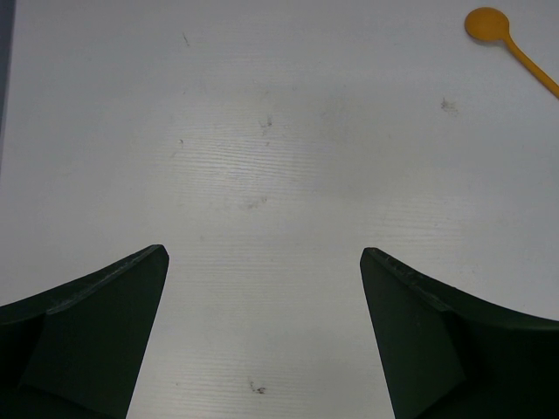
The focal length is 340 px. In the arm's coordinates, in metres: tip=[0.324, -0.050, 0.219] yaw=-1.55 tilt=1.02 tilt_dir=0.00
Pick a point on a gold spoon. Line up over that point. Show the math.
Gold spoon: at (487, 24)
Where the gripper would land: (266, 258)
Gap right in the image ≈ 0.237 m
Gap up in the image ≈ 0.250 m
Image right, in the arm's axes = (cos(yaw), sin(yaw)) = (cos(-1.55), sin(-1.55)) = (0.021, -1.000)
Image up, in the arm's axes = (-sin(yaw), cos(yaw)) = (1.000, 0.021)
Move = gap right · image right + gap up · image up = 0.237 · (0.021, -1.000) + 0.250 · (1.000, 0.021) = (0.255, -0.232) m
Target = tip + move = (0.324, -0.050) + (0.255, -0.232) = (0.579, -0.282) m
Length of the move = √(0.255² + (-0.232)²) = 0.345 m
Lined up before the move (within 0.02 m)? 0.345 ≥ 0.02, so no
